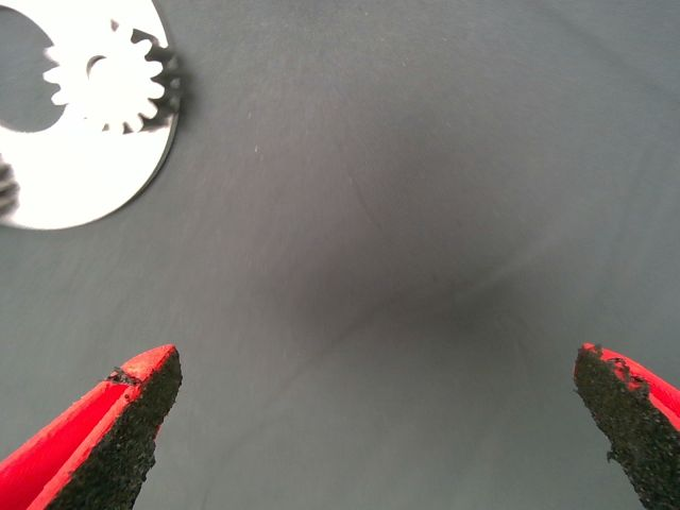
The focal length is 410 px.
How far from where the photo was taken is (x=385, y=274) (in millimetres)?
223

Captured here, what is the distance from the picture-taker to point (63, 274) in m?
0.215

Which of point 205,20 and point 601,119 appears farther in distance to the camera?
point 601,119

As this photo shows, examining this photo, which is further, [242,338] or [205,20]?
[242,338]

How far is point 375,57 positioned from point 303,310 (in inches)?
5.31

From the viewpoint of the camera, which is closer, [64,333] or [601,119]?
[601,119]

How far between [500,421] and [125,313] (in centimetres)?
23.7

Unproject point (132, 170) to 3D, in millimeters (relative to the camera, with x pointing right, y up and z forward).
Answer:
(-103, 38, 194)

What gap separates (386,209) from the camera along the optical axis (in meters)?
0.210

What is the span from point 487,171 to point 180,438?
0.796 feet

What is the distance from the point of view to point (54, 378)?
0.775 ft

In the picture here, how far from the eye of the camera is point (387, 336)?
0.237 metres

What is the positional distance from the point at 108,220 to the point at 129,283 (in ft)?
0.115

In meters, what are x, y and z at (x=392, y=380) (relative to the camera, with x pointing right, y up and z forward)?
(0.028, -0.080, 0.248)

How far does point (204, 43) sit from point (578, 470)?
34.4 cm

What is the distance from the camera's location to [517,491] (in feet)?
0.931

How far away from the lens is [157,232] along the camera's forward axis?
210mm

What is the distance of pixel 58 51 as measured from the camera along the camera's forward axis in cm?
17.1

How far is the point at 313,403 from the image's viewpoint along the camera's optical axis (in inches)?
9.91

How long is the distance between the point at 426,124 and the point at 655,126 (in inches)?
4.48

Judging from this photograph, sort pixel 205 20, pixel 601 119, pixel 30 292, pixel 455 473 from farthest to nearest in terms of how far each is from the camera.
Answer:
pixel 455 473 > pixel 30 292 > pixel 601 119 > pixel 205 20

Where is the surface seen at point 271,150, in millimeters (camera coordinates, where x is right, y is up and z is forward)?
(-36, 48, 198)

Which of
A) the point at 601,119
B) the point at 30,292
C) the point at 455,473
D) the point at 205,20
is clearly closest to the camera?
the point at 205,20
